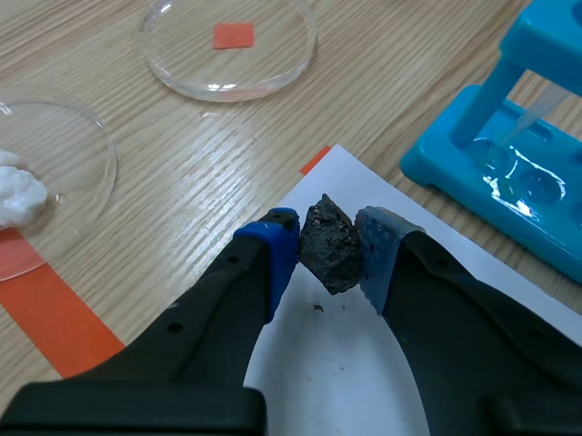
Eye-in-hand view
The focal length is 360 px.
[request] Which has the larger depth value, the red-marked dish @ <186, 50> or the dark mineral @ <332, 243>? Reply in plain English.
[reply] It would be the red-marked dish.
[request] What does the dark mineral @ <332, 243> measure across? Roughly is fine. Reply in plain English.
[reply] The dark mineral @ <332, 243>: about 29 mm.
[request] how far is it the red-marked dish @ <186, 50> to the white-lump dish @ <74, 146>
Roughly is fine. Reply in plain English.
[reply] Roughly 77 mm in a straight line.
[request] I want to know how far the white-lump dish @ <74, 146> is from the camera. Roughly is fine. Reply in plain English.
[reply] That's 160 mm.
